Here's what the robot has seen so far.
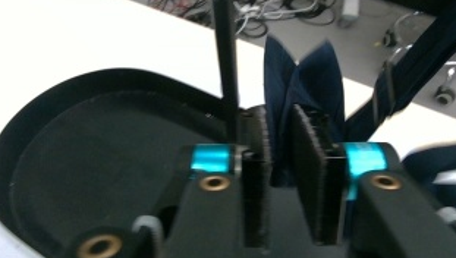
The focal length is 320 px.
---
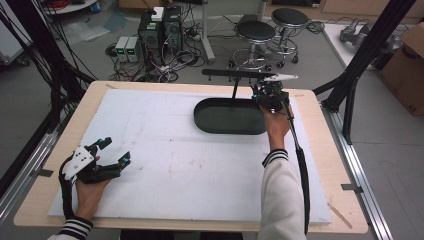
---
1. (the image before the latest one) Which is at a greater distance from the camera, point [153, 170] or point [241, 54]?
Point [241, 54].
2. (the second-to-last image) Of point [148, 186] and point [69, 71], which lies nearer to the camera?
Point [148, 186].
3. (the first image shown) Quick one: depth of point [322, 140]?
8.3 cm.
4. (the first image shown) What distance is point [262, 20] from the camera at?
143.5 cm.
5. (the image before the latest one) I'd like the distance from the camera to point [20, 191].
24.6 cm.
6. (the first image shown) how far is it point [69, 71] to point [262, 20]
123.2 cm.
